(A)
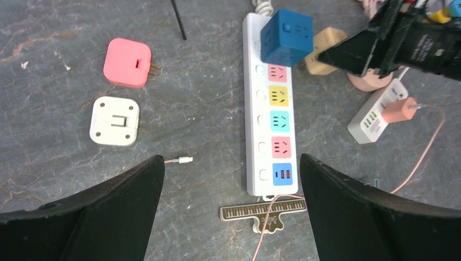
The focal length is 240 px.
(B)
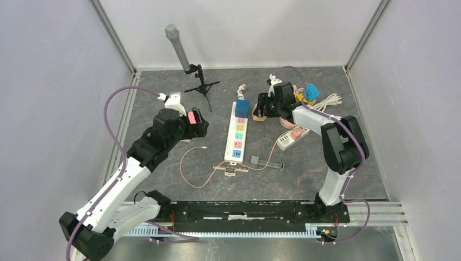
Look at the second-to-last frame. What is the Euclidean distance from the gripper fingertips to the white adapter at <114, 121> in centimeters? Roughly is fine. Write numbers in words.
twenty-three centimetres

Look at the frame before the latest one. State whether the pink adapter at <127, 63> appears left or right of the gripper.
left

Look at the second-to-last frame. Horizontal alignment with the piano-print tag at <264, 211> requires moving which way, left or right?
right

